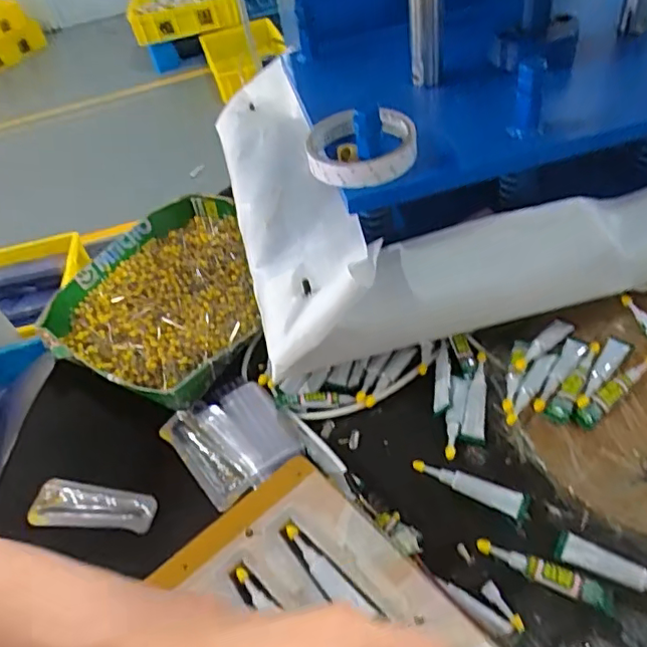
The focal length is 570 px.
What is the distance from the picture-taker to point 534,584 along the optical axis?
371mm

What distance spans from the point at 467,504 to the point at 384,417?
0.10 m

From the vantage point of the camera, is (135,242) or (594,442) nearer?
(594,442)

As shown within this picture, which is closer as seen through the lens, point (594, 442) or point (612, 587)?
point (612, 587)

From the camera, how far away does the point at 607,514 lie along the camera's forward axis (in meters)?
0.40

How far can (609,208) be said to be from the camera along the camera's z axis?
1.601ft

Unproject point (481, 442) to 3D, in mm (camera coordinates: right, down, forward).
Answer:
(126, 94, 452)

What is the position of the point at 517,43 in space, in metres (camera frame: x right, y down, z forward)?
(0.189, -0.272, 0.554)

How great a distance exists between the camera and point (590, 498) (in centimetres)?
41.0

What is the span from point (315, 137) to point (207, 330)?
7.92 inches

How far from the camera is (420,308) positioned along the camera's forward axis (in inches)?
18.95

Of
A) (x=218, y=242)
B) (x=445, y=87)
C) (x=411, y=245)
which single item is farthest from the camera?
(x=218, y=242)

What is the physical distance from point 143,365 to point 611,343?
1.356 ft

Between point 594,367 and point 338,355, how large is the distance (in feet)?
0.69

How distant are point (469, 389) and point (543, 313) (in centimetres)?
10.4

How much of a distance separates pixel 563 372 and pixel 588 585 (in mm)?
169

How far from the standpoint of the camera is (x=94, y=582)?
0.30 metres

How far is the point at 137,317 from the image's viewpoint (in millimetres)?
560

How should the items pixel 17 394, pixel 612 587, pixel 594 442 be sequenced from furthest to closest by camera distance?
pixel 17 394
pixel 594 442
pixel 612 587

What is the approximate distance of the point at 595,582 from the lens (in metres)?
0.37

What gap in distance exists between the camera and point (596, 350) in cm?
48.4

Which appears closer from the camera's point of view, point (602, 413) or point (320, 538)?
point (320, 538)

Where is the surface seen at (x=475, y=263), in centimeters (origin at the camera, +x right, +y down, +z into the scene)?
(12.8, -5.0, 47.7)
